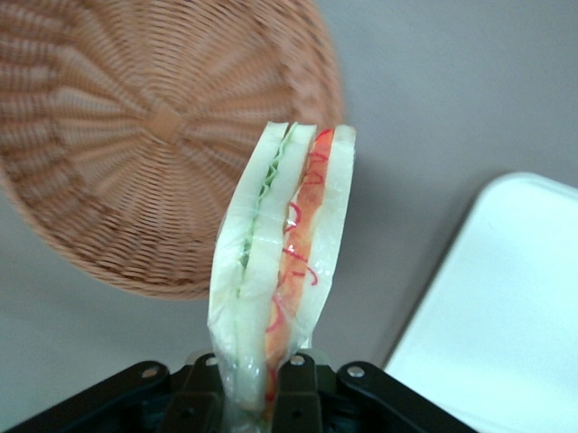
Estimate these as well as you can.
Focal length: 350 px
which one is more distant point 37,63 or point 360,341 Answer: point 360,341
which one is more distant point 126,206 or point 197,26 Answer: point 126,206
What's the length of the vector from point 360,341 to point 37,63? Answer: 0.385 m
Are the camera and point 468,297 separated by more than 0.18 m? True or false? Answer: true
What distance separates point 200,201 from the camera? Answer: 0.319 m
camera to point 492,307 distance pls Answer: 0.327 m
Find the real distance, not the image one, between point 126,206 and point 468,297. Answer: 0.332 m
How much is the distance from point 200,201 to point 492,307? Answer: 0.289 m
